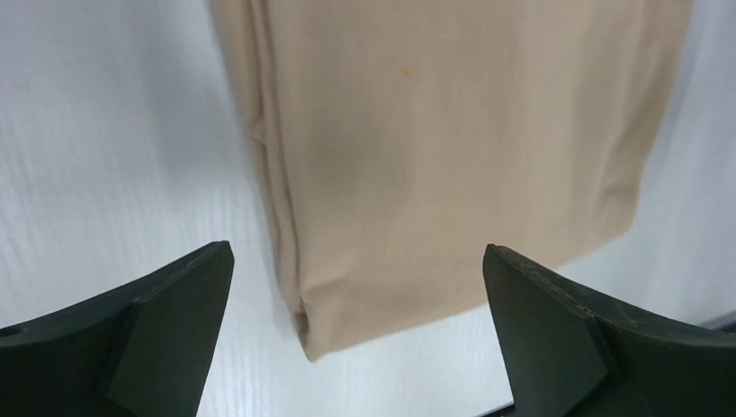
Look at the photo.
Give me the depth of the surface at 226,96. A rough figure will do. 18 centimetres or so.
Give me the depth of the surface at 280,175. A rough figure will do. 19 centimetres or so.
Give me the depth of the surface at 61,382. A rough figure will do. 7 centimetres or so.
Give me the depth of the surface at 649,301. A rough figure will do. 39 centimetres or so.
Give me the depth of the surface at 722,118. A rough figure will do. 34 centimetres or so.
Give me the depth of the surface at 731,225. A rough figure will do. 41 centimetres or so.
